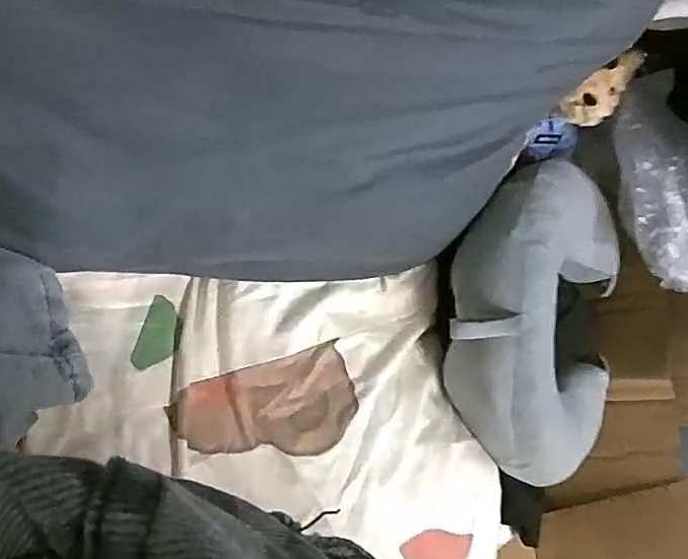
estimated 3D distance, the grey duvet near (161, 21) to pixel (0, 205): 11.5 cm
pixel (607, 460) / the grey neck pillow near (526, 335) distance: 29.5 cm
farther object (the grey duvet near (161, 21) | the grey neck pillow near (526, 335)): The grey neck pillow
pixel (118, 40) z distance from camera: 24.4 cm
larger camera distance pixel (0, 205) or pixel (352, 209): Pixel (352, 209)
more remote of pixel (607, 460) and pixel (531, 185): Pixel (607, 460)
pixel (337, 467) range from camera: 42.0 cm
